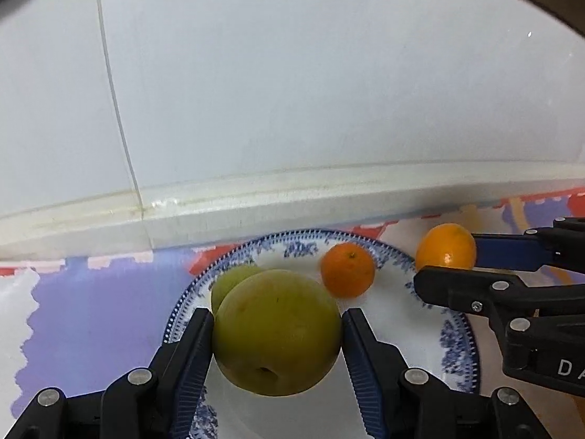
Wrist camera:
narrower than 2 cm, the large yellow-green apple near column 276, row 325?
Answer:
no
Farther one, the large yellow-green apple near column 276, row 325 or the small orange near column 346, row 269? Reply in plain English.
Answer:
Farther: the small orange
